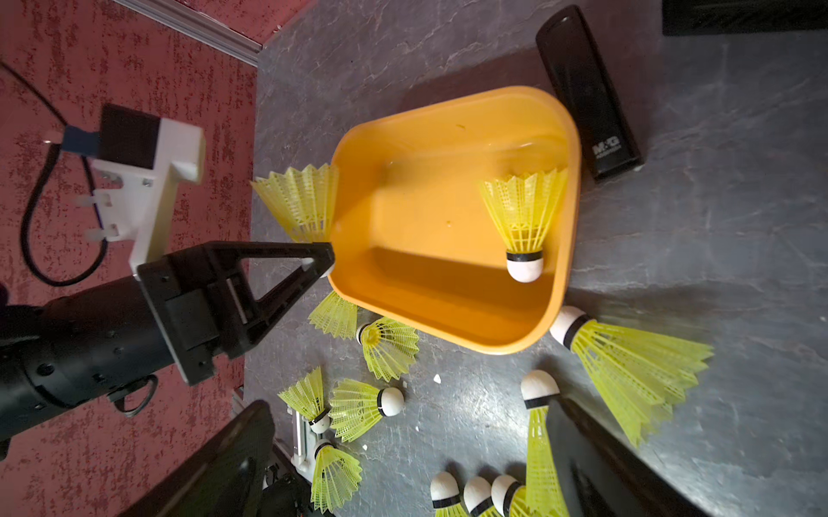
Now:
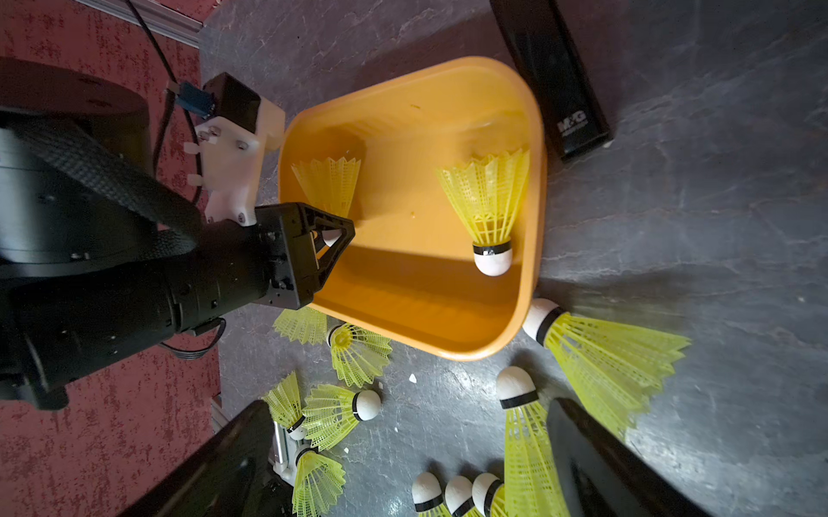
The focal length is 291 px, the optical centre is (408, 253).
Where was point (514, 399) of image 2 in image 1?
[539, 399]
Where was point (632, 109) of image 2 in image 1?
[662, 138]
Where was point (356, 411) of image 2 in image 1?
[380, 406]
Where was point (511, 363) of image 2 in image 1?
[536, 368]
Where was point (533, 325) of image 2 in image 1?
[561, 329]
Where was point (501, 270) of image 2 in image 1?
[532, 277]
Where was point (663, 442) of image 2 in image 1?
[684, 452]
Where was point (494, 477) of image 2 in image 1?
[513, 479]
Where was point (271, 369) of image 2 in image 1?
[296, 364]
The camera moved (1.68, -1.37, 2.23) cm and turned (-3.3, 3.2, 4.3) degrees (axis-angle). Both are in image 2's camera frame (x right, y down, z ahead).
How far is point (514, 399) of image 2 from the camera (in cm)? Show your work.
Same point in image 1: (539, 399)
Lens distortion: small, but non-square pixels can throw off triangulation
Depth ≈ 19.8 cm
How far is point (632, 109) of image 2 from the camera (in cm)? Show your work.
Same point in image 1: (662, 138)
Lens distortion: small, but non-square pixels can throw off triangulation
Depth ≈ 16.8 cm
